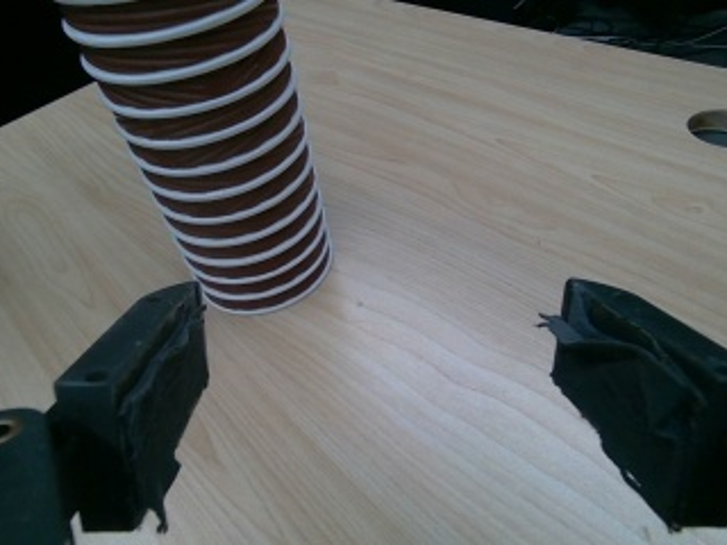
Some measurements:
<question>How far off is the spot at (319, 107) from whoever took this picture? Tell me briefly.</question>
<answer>I'd estimate 44.1 cm.</answer>
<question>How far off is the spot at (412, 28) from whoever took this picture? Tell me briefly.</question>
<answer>I'd estimate 53.1 cm.</answer>
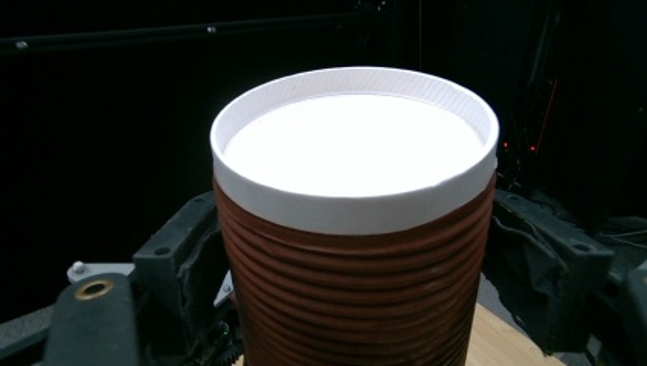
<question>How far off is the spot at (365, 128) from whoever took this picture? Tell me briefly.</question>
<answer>I'd estimate 8.2 cm.</answer>
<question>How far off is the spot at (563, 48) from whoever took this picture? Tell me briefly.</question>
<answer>I'd estimate 162.7 cm.</answer>
